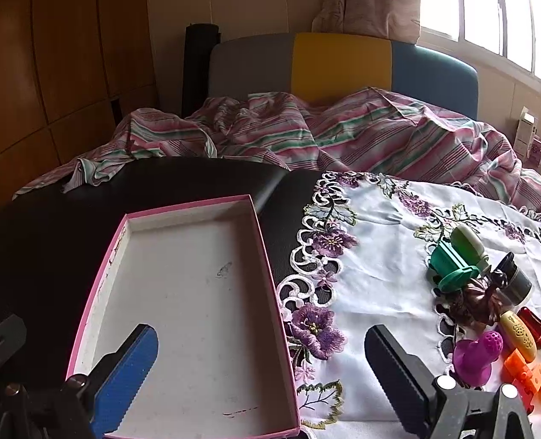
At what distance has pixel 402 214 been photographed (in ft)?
1.272

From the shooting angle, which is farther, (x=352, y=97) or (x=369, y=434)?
(x=352, y=97)

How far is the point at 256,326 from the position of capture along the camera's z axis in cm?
22.7

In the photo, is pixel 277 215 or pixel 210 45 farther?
pixel 210 45

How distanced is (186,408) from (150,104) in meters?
1.577

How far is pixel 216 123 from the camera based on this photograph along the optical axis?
826 millimetres

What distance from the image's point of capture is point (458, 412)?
0.043 metres

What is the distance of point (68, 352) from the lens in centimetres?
19.3

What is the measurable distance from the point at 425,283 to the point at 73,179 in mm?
767

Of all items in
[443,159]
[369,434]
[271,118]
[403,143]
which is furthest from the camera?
[271,118]

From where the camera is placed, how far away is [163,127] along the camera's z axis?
72.4cm

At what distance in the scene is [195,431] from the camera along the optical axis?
143 millimetres

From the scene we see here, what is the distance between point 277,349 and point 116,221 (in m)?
0.355

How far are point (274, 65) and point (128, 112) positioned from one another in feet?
2.676

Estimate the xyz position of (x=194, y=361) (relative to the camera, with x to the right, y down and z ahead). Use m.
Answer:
(-0.066, 0.122, 0.195)

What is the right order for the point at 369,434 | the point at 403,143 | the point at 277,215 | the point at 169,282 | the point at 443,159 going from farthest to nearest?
the point at 403,143
the point at 443,159
the point at 277,215
the point at 169,282
the point at 369,434

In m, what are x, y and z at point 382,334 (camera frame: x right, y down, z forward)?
(0.046, 0.045, 0.092)

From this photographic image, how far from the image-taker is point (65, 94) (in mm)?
786

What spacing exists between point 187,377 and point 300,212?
275 millimetres

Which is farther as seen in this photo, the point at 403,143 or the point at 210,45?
the point at 210,45

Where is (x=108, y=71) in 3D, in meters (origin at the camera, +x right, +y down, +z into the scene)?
(-0.790, -0.773, 0.980)

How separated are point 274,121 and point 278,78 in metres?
0.359

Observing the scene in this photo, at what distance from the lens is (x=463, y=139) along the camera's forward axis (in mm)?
512
